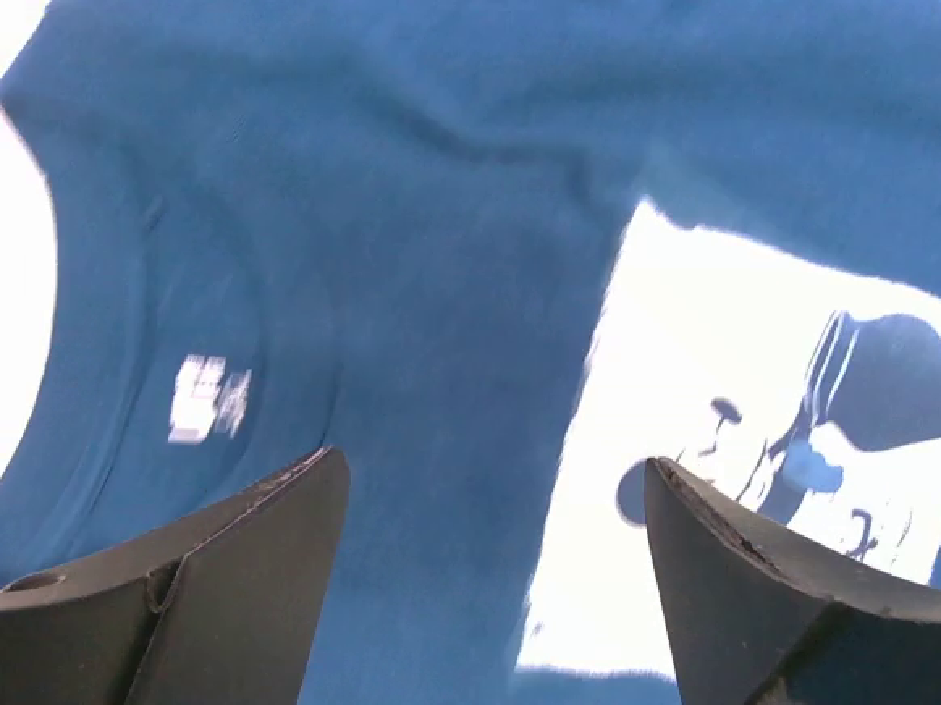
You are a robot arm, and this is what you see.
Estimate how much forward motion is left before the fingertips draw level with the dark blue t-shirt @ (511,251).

Roughly 8.8 cm

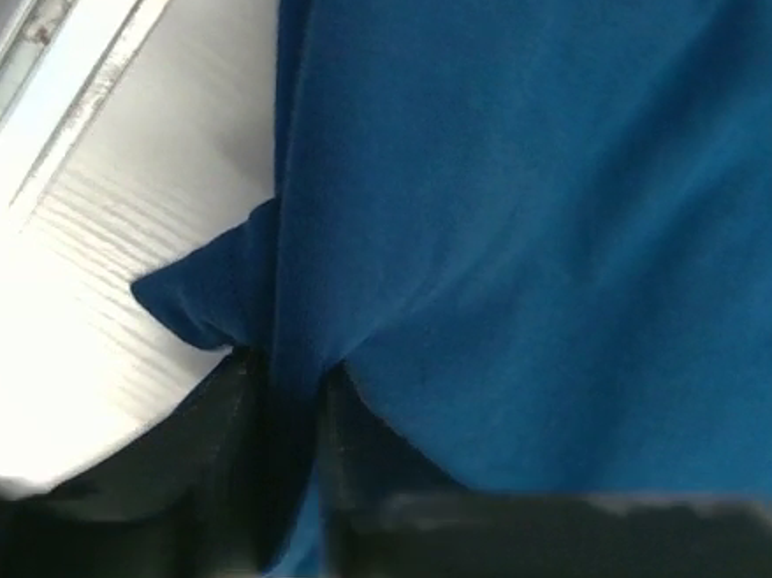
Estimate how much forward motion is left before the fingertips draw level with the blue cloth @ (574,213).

Roughly 4.7 cm

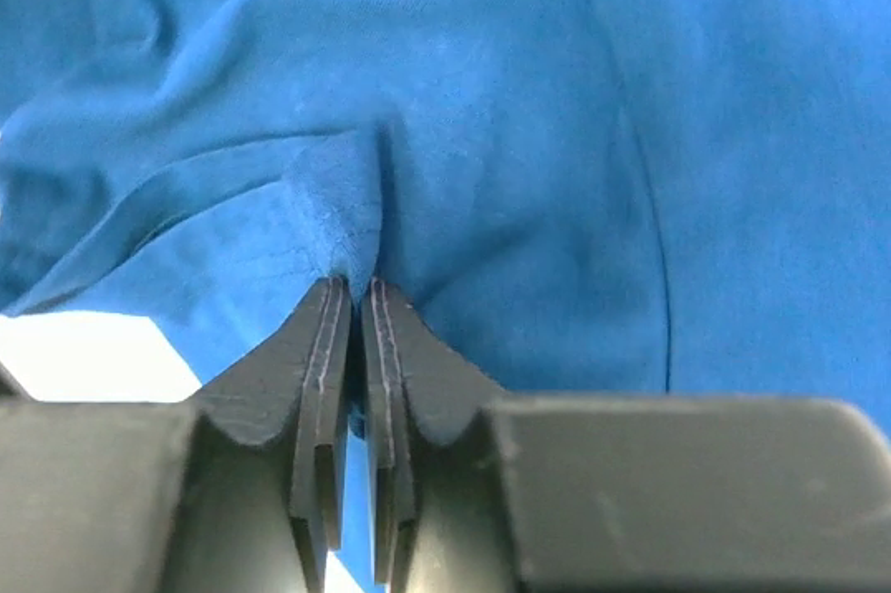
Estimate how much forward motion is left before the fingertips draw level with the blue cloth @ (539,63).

Roughly 2.3 cm

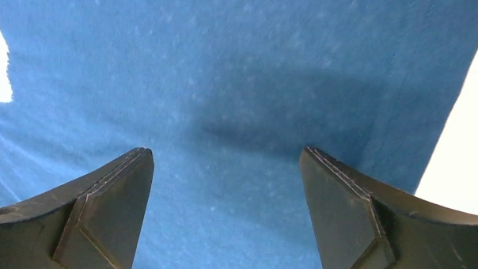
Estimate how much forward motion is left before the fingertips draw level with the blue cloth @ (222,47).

Roughly 3.9 cm

